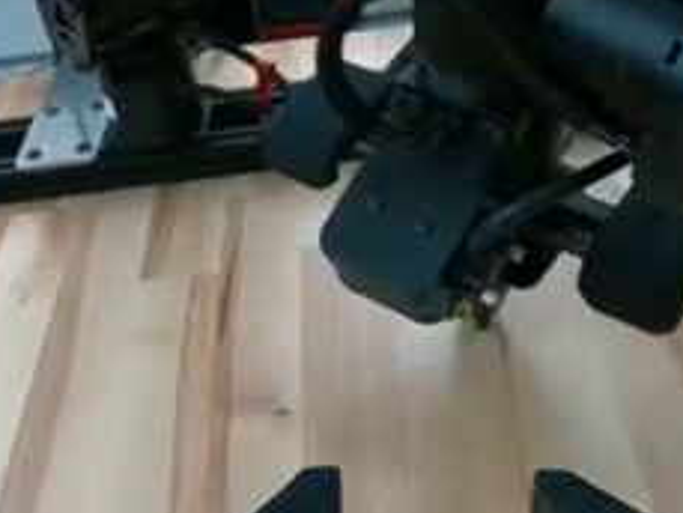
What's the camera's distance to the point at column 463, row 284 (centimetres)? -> About 32.8 cm from the camera.
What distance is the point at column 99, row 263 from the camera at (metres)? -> I'd estimate 0.530 m.
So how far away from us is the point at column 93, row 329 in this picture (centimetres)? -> The camera is 48.5 cm from the point at column 93, row 329.
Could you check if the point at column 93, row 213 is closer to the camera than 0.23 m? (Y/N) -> N
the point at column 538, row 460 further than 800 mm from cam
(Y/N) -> N
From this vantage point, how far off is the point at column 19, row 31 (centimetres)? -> I'd estimate 301.9 cm.
